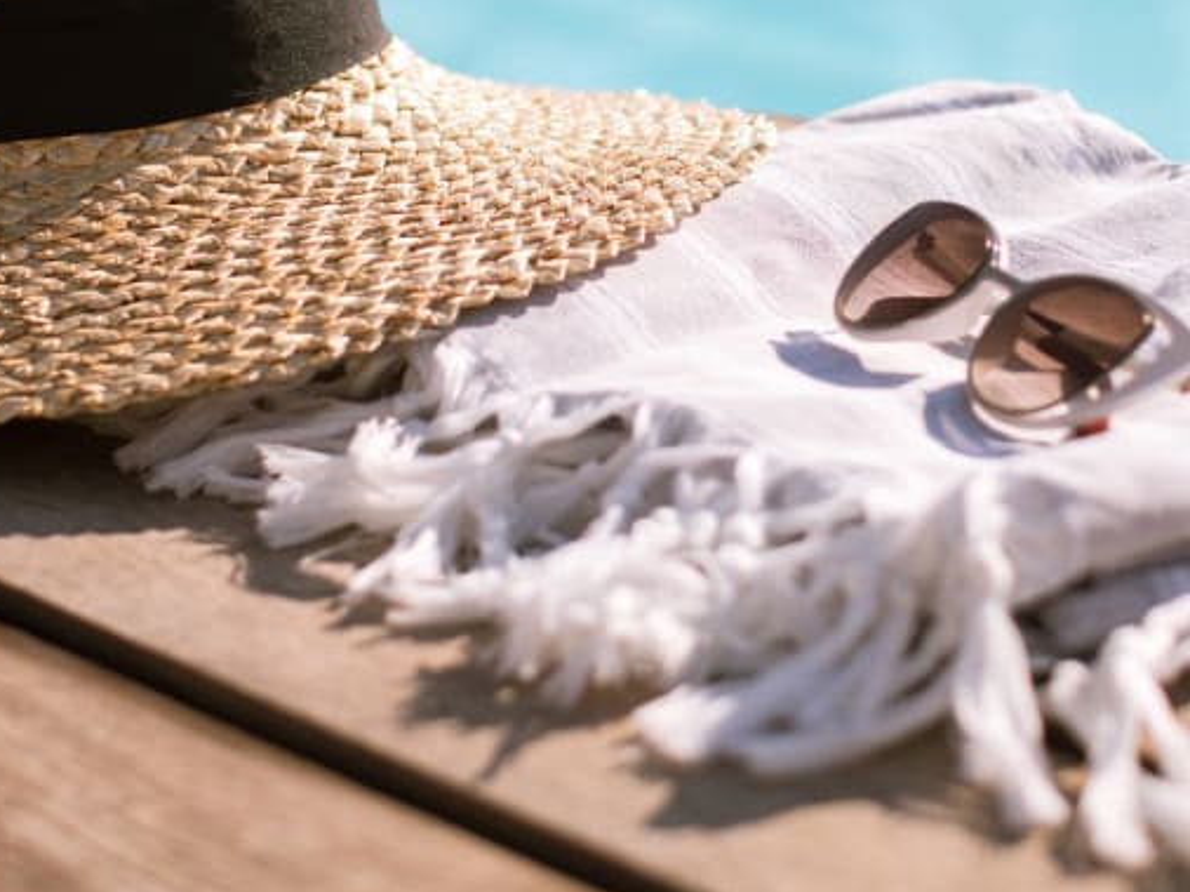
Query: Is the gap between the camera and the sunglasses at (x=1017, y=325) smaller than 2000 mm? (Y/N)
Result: Y.
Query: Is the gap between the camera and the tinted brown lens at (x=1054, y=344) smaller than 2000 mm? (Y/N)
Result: Y.
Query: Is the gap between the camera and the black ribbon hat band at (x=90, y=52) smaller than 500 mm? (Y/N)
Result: N.
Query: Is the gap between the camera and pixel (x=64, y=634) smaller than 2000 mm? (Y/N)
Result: Y.
